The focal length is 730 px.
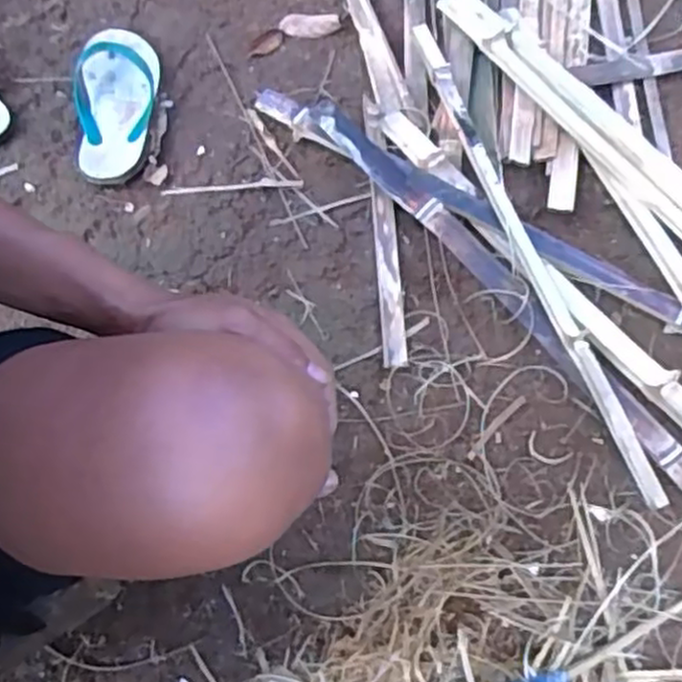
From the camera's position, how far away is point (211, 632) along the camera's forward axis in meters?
0.69

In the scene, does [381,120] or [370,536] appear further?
[381,120]

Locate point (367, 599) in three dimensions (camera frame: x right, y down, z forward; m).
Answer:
(0.025, 0.251, 0.703)

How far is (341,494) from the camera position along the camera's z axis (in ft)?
2.41

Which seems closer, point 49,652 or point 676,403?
point 49,652

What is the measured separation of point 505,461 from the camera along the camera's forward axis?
790 millimetres

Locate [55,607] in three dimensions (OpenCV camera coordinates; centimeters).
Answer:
(-24.0, 22.4, 59.6)

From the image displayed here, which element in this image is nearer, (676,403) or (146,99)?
(676,403)

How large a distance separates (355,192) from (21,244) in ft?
1.76

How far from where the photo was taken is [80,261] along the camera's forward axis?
16.48 inches

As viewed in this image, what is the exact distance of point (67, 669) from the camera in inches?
26.45

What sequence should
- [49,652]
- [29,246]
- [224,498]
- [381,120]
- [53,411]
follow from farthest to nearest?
[381,120] > [49,652] > [29,246] > [53,411] > [224,498]

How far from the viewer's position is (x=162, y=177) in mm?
888

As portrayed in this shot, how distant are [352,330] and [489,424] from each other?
0.600 ft

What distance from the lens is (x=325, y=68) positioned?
989 mm

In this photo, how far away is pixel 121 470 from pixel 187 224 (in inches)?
23.39

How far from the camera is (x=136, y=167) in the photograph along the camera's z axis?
0.88m

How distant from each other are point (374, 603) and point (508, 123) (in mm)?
609

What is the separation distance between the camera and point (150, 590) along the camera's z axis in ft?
2.32

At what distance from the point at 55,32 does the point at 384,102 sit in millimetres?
467

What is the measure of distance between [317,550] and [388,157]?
0.47 m

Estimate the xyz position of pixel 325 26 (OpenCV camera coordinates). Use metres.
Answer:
(-0.023, -0.433, 1.020)

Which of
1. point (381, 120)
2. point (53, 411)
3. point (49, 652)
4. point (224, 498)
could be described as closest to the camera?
point (224, 498)
